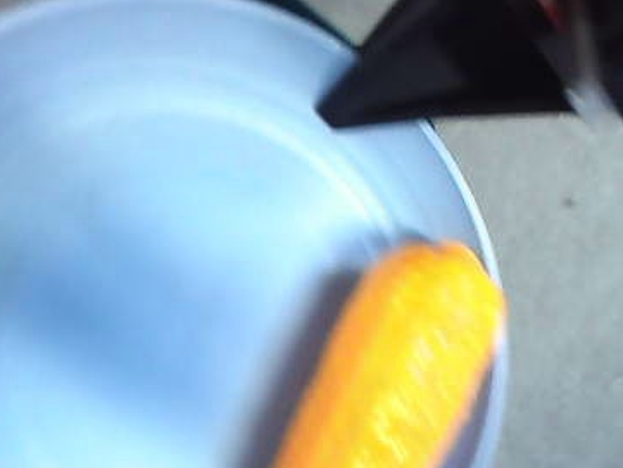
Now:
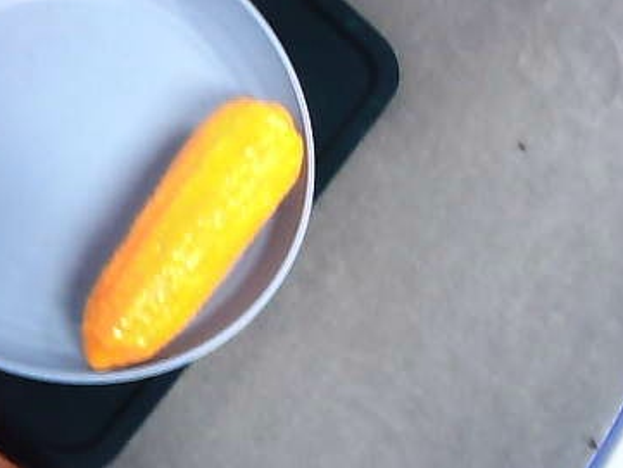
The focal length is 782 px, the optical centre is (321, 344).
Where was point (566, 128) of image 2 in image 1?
[615, 180]
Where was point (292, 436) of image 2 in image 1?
out of view
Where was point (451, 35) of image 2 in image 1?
hidden
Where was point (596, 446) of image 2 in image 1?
out of view
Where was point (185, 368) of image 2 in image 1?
hidden
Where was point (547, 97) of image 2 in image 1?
[593, 149]
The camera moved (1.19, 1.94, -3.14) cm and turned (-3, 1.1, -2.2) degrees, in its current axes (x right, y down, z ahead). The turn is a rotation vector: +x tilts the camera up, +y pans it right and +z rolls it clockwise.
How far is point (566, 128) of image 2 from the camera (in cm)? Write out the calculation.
In image 1: (615, 180)
Lens distortion: small
With the camera's turn undone = (615, 180) rotated by (3, -1.1, 2.2) degrees = (608, 149)
Shift in x = 608 - 566 = 42 px
Pixels from centre = 608 - 321 = 287 px
Depth = (focal length · move right - pixels from centre · move ahead) / shift = (782 · 1.19 - 287 · (-3.14)) / 42 = (930.58 - (-901.18)) / 42 = 1831.76 / 42 = 43.6 cm
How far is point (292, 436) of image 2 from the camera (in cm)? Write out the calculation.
In image 1: out of view, so can't triangulate
Estimated depth ≈ 37.5 cm
